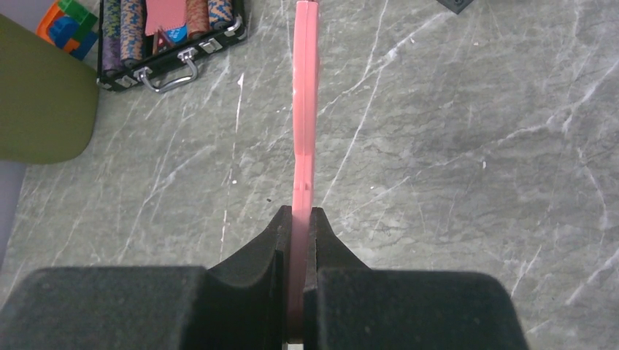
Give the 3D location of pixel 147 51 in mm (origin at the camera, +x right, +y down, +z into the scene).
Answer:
(-304, -222, 570)

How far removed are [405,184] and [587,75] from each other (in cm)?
22.6

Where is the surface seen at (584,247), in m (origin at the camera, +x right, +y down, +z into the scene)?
(0.268, 0.074, 0.312)

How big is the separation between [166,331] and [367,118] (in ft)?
1.329

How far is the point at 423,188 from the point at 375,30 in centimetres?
23.0

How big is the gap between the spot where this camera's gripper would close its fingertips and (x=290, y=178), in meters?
0.290

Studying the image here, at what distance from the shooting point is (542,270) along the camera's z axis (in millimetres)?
319

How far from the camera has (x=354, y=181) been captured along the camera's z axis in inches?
15.95

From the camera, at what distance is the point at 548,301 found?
31.3 centimetres

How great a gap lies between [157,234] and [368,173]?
0.346 m

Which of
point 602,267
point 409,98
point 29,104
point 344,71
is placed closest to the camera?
point 602,267

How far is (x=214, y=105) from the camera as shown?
1.676 feet

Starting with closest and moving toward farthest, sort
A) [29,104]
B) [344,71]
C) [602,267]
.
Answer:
1. [602,267]
2. [344,71]
3. [29,104]

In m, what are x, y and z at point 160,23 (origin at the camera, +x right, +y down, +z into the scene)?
(-0.273, -0.265, 0.555)

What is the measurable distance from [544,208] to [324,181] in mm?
247

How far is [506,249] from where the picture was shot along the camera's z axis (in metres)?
0.333

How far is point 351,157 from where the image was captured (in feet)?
1.357

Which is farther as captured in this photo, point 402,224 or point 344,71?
point 344,71

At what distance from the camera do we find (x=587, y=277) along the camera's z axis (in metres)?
0.306

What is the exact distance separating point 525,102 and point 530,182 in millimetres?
92

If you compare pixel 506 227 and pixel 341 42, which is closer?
pixel 506 227

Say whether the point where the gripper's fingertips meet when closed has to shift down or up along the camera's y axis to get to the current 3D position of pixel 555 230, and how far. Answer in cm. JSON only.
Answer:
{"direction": "down", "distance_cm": 4.0}

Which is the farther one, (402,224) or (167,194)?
(167,194)

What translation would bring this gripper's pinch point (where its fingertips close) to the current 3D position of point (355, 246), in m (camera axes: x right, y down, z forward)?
(0.055, 0.071, 0.239)

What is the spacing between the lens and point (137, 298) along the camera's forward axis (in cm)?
3.2

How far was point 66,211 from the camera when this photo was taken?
1.907 ft

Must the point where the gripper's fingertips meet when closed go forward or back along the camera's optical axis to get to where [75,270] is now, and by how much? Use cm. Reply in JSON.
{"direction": "back", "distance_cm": 11.5}
